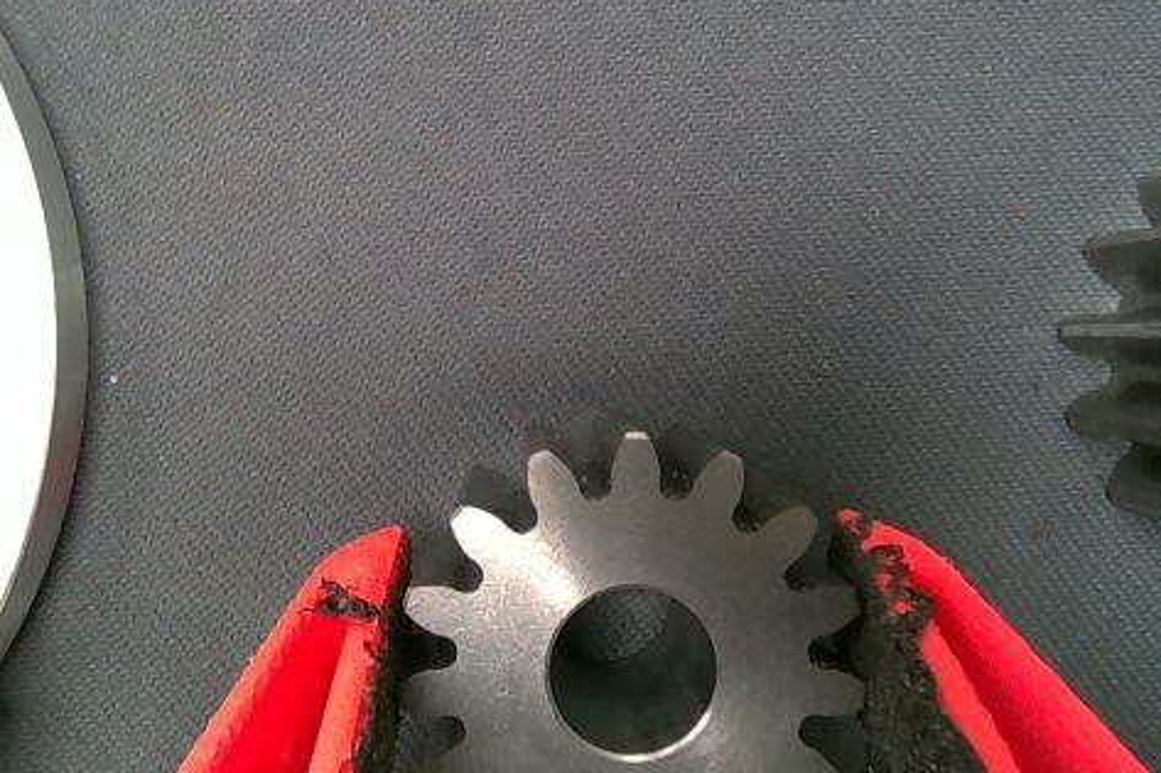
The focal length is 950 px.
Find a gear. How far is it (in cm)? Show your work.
Pixel: (624, 749)
Endpoints: (445, 665), (818, 665)
Span in pixels = 818 − 445 = 373 px
True span ≈ 3.3 cm
Depth = focal length × true span / span in pixels = 950 × 3.3 / 373 = 8.4 cm
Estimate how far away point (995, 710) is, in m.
0.070
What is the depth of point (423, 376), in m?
0.103
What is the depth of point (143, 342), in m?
0.102
